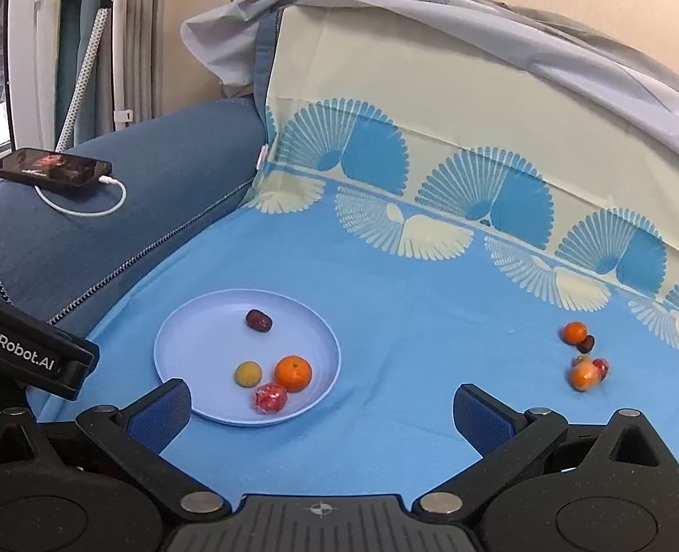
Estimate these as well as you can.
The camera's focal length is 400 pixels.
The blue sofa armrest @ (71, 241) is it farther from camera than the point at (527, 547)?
yep
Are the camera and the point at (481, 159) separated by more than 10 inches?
yep
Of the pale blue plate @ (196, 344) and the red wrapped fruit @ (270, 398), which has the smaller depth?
red wrapped fruit
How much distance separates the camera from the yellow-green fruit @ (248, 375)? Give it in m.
0.392
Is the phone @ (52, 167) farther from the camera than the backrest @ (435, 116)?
nope
